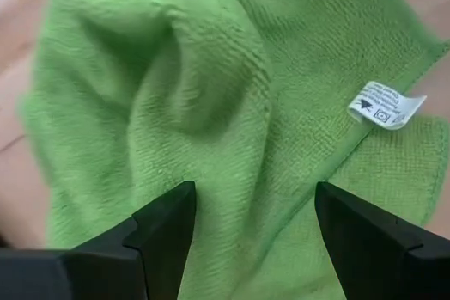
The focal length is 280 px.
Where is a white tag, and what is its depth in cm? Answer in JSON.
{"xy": [384, 104], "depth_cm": 11.9}
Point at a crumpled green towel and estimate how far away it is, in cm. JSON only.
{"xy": [240, 103], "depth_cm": 10.4}
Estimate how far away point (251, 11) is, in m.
0.111
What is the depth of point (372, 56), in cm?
12.2
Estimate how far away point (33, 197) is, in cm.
15.6
